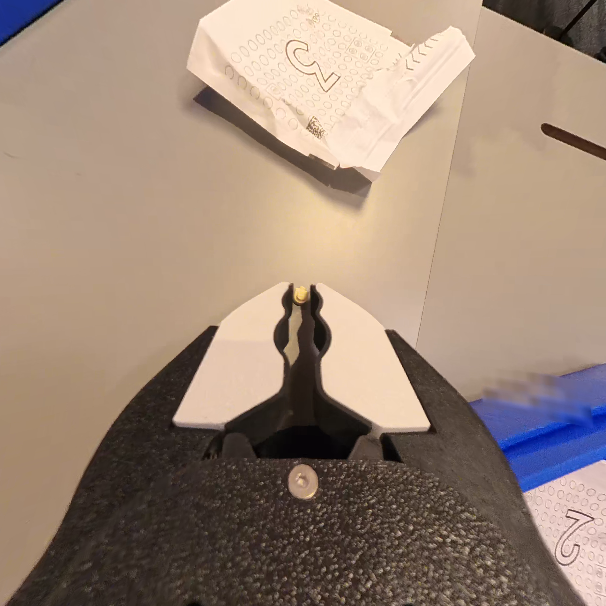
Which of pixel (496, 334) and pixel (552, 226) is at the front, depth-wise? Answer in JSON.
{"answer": "pixel (496, 334)"}
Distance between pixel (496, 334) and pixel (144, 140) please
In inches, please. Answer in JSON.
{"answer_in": 13.0}
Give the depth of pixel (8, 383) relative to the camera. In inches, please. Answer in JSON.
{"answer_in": 4.7}
